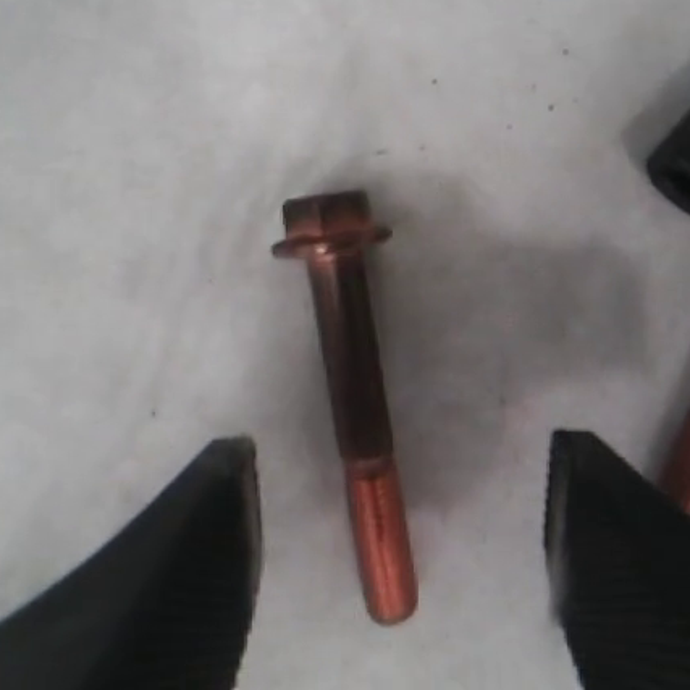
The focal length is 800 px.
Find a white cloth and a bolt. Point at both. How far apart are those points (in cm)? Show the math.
White cloth: pixel (71, 109), depth ~ 13.2 cm
Bolt: pixel (356, 401), depth ~ 13.1 cm
Difference in the image plane ~ 6.7 cm
Depth difference = 13.2 - 13.1 = 0.1 cm
Total distance = sqrt(difference in the image plane**2 + depth difference**2) = sqrt(6.7**2 + 0.1**2) = 6.7 cm
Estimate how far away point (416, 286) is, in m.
0.141
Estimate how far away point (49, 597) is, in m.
0.076
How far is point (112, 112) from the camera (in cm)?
13.3
